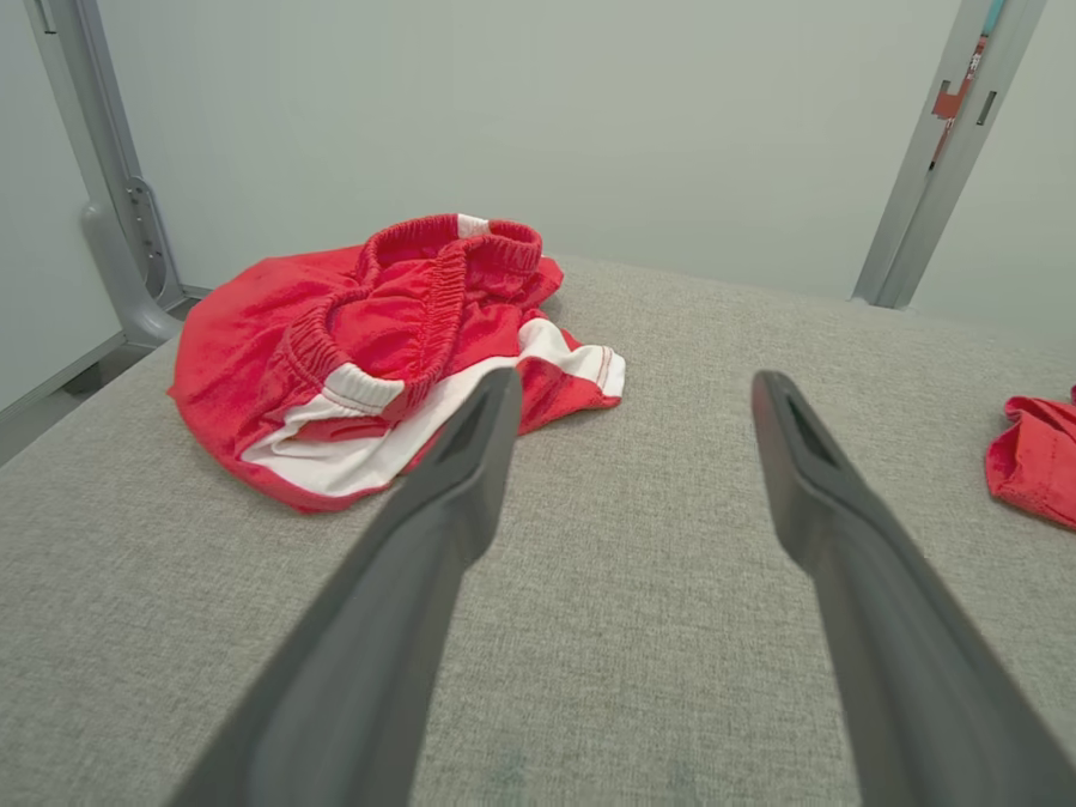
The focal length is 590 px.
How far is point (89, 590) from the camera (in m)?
0.188
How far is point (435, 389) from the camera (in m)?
0.243
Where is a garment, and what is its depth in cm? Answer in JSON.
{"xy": [285, 419], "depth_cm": 21.0}
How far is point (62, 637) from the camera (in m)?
0.174
